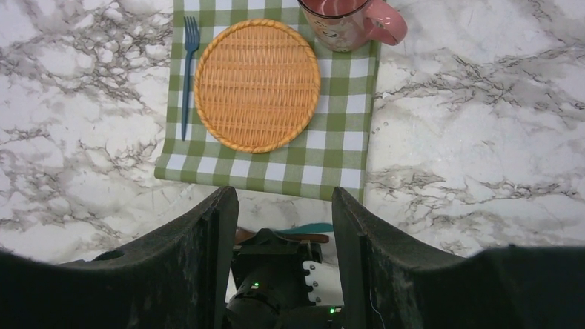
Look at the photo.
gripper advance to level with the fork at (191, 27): 36.2 centimetres
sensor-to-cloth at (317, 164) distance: 42.7 centimetres
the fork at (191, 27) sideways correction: Left 14.5 centimetres
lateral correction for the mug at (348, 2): Right
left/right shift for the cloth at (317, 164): Right 3.6 centimetres
